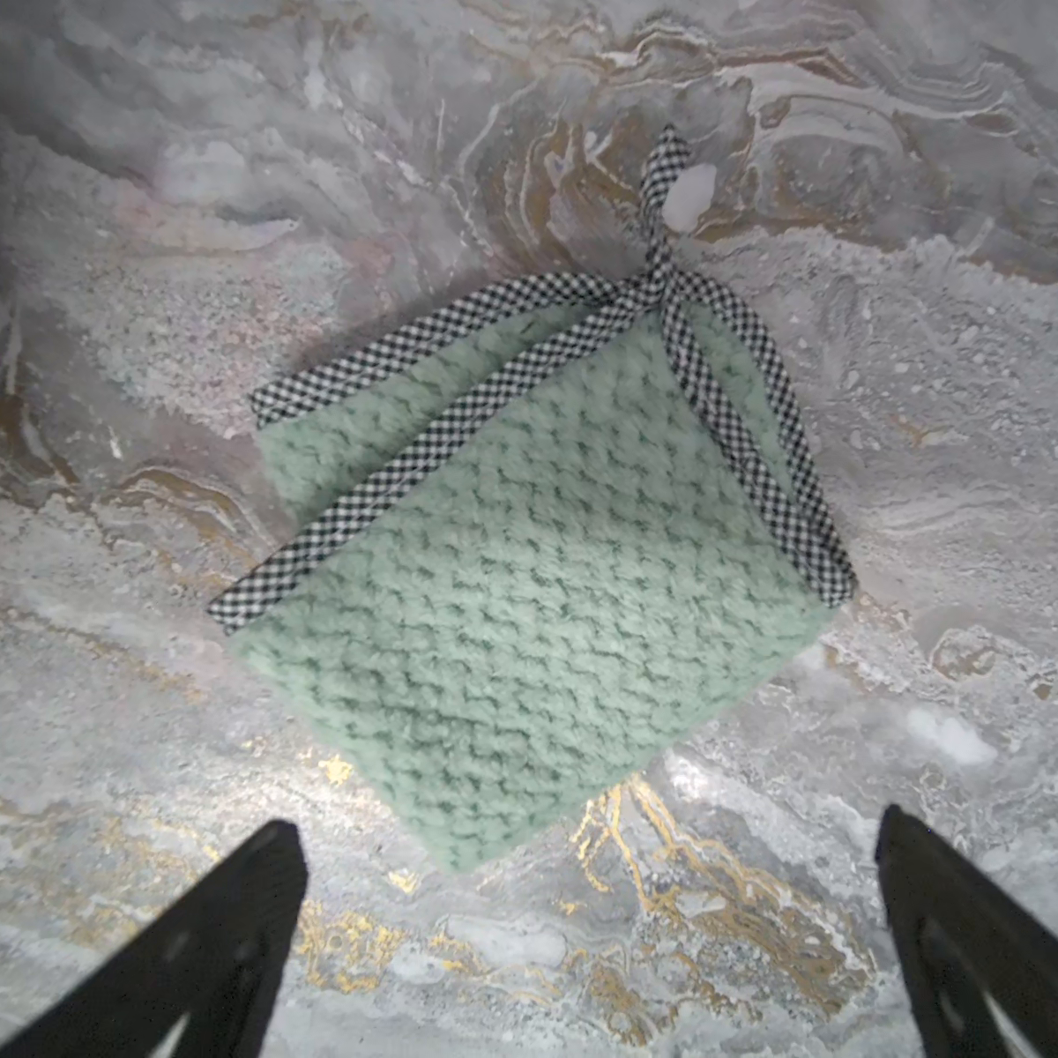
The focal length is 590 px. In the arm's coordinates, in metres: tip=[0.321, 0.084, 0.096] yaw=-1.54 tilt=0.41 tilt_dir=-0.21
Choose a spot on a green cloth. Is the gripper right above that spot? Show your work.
Green cloth: at (572, 597)
Spot straight below the gripper: (575, 694)
Error right in the image ≈ -0.001 m
Error up in the image ≈ 0.026 m
Image right, in the arm's axes = (cos(yaw), sin(yaw)) = (cos(-1.54), sin(-1.54)) = (0.031, -1.000)
Image up, in the arm's axes = (-sin(yaw), cos(yaw)) = (1.000, 0.031)
Move = error right · image right + error up · image up = -0.001 · (0.031, -1.000) + 0.026 · (1.000, 0.031) = (0.026, 0.002) m
Target = tip + move = (0.321, 0.084) + (0.026, 0.002) = (0.347, 0.086) m
Length of the move = √(0.026² + 0.002²) = 0.026 m
Lined up (within 0.02 m)? 0.026 ≥ 0.02, so no
